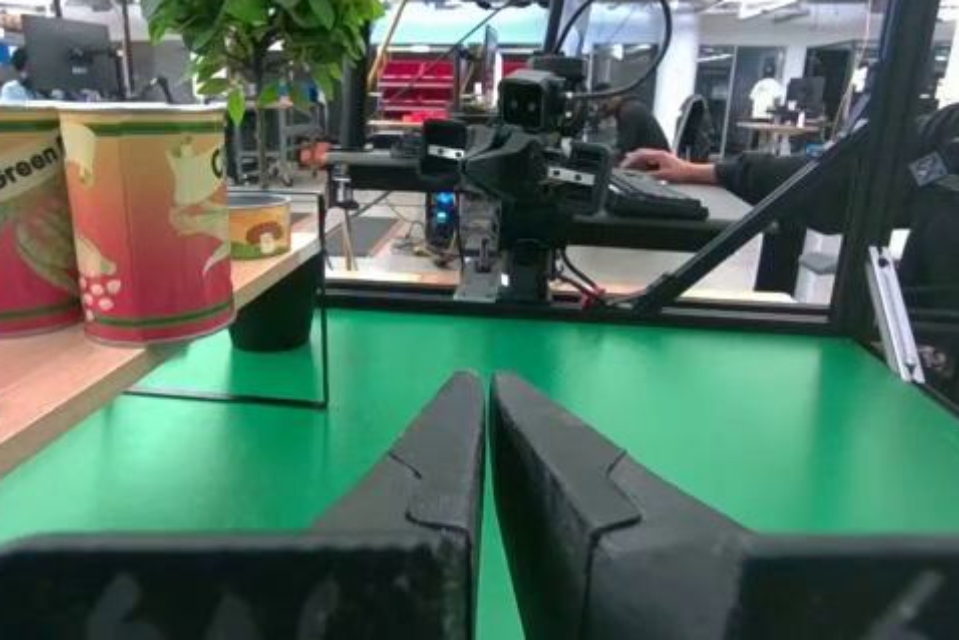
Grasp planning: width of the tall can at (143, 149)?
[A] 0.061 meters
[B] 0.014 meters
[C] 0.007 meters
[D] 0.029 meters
A
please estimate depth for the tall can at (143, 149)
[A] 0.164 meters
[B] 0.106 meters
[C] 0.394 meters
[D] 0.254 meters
D
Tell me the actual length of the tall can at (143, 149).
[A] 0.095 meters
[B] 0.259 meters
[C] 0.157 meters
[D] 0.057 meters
A
